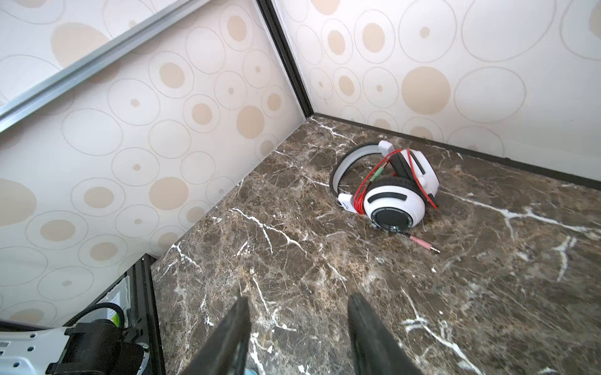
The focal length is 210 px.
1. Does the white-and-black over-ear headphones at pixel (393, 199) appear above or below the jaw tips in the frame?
In the frame, the white-and-black over-ear headphones at pixel (393, 199) is above the jaw tips.
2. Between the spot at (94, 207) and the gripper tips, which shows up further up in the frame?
In the frame, the spot at (94, 207) appears further up.
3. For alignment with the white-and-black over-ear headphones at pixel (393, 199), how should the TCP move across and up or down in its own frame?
To line the gripper up with the white-and-black over-ear headphones at pixel (393, 199) in its own frame, it should move 153 mm to the right and 85 mm down.
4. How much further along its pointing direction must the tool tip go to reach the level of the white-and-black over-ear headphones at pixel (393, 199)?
To be level with the white-and-black over-ear headphones at pixel (393, 199), the gripper must still advance 228 mm.
